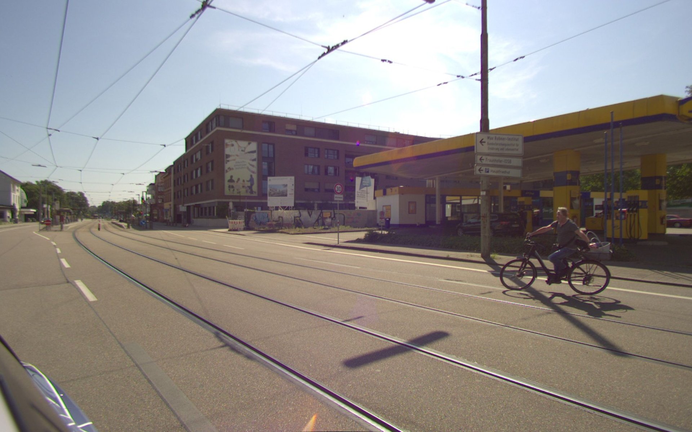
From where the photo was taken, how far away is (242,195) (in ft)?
183

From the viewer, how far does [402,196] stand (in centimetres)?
3137

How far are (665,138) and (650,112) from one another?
18.0ft

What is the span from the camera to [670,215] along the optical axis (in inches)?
833

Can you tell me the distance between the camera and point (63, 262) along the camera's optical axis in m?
12.2

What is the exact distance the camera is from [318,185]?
61984 mm

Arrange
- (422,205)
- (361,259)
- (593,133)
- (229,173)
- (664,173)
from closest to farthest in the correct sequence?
(361,259) < (593,133) < (664,173) < (422,205) < (229,173)

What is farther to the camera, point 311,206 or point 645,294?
point 311,206

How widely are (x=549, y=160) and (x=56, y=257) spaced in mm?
25964

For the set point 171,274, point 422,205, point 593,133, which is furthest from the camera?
point 422,205

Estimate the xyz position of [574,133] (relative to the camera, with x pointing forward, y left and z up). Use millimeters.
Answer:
(14778, -9611, 3274)

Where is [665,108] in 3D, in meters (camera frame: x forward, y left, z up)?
(12.47, -11.27, 3.59)

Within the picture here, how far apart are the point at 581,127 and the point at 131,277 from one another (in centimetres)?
1680

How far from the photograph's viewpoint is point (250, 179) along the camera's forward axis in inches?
2220

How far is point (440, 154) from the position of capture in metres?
20.3

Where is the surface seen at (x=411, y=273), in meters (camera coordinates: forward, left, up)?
(9.58, -1.89, -1.52)

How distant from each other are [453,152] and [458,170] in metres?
8.49

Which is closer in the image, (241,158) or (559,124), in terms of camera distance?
(559,124)

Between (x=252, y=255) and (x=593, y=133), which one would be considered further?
(x=593, y=133)

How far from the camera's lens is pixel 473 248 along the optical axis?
51.6 ft

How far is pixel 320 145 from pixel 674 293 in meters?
57.6

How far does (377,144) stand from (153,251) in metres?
56.2

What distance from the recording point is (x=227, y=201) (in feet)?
179
